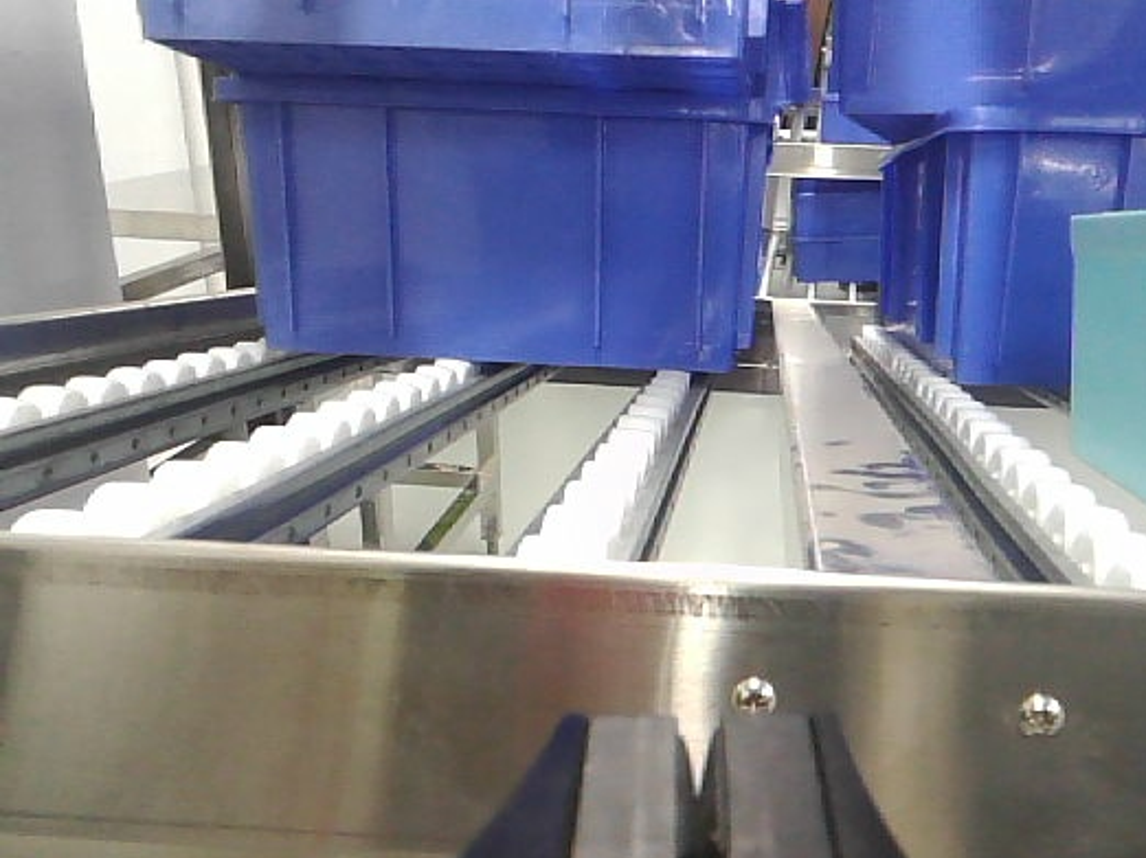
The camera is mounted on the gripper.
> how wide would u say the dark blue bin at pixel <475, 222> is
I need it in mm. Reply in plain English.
That'd be about 174 mm.
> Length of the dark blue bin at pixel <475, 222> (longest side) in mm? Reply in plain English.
I'd guess 320 mm.
